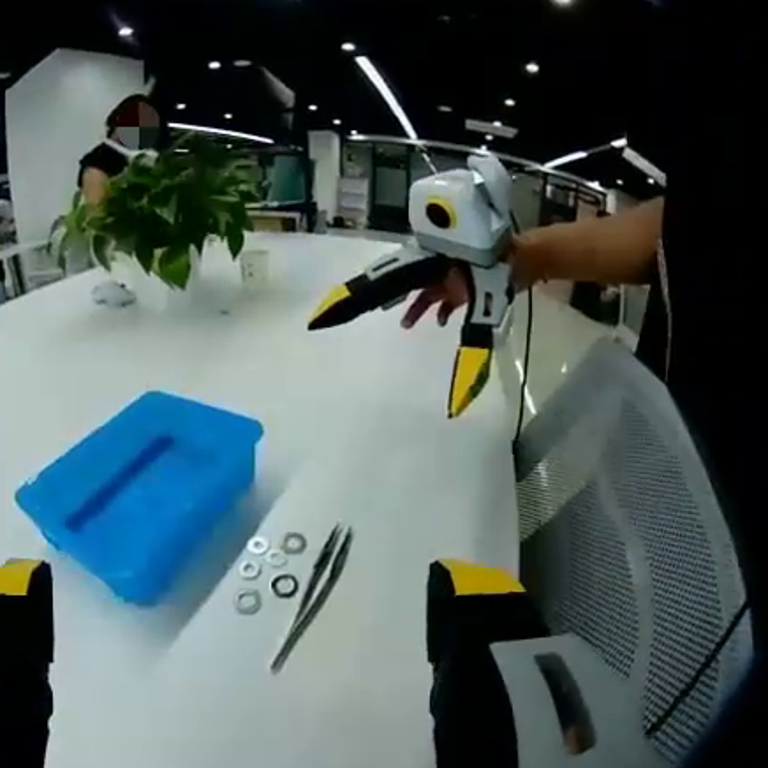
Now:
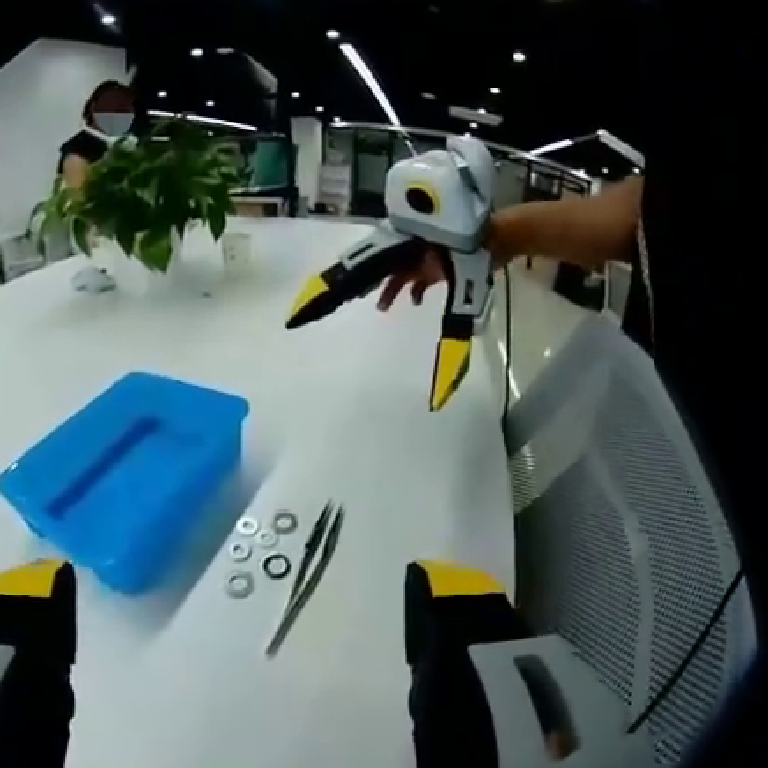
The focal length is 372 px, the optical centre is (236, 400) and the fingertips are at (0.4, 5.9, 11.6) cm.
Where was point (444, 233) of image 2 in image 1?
[463, 248]
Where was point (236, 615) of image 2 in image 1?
[244, 631]
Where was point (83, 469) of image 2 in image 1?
[101, 485]
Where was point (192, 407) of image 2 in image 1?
[208, 428]
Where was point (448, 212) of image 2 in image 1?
[464, 226]
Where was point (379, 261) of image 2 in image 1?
[402, 275]
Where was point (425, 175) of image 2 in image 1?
[443, 191]
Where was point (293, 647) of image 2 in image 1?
[299, 663]
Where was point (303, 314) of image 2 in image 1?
[325, 317]
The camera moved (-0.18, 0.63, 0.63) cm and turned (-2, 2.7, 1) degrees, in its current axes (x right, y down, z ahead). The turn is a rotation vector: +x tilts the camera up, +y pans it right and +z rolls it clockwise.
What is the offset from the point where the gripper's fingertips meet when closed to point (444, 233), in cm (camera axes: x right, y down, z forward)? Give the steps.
Match in image 1: (463, 248)
Lens distortion: too large to triangulate
Depth by eye ~ 22.2 cm
Right of the camera ~ 15.2 cm
Down from the camera ~ -12.2 cm
Offset = (right, down, depth) - fingertips = (15.2, -12.2, 22.2) - (0.4, 5.9, 11.6) = (14.8, -18.1, 10.6) cm
Is that point where the fingertips would close? no
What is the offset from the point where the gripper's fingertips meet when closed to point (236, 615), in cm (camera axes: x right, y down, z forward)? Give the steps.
Match in image 1: (244, 631)
Lens distortion: too large to triangulate
Depth by eye ~ 19.5 cm
Right of the camera ~ 0.0 cm
Down from the camera ~ 12.8 cm
Offset = (right, down, depth) - fingertips = (0.0, 12.8, 19.5) - (0.4, 5.9, 11.6) = (-0.4, 6.9, 7.9) cm
Is that point where the fingertips would close? no
